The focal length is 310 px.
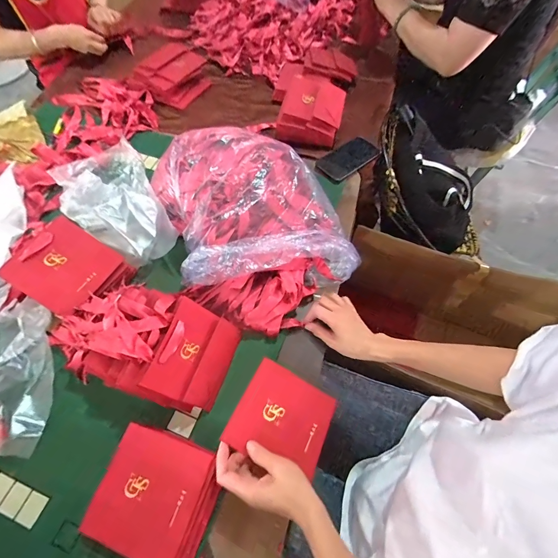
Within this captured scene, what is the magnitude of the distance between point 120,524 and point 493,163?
132.2 centimetres

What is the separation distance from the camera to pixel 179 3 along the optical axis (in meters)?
1.08

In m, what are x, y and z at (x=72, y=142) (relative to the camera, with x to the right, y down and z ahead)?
(-0.508, -0.336, 0.763)

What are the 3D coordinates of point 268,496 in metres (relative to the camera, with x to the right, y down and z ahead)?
(-0.013, 0.263, 0.375)

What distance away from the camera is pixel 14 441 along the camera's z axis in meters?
0.47

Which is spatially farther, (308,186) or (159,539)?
(308,186)

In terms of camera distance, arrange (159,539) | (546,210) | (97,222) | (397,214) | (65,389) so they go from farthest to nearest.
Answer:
(546,210), (397,214), (97,222), (65,389), (159,539)

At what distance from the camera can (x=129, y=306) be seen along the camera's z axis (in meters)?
0.46

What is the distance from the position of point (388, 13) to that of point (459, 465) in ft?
3.55

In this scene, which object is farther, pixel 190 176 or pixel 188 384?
pixel 190 176

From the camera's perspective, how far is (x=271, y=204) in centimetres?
56.5

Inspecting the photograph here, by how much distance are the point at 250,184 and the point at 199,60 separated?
61.2 cm

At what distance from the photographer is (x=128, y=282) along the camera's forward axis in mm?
582

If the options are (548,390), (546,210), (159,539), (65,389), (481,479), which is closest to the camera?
(481,479)

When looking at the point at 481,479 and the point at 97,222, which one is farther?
the point at 97,222

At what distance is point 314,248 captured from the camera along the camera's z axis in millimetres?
537

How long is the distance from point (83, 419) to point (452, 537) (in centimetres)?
52.2

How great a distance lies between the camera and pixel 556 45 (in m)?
1.00

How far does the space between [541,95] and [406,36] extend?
18.99 inches

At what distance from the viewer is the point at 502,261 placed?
118.3cm

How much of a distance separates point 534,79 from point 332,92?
0.65 metres

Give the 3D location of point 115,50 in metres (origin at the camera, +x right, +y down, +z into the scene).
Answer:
(-0.513, -0.713, 0.968)

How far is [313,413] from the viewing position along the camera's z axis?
48.2 centimetres
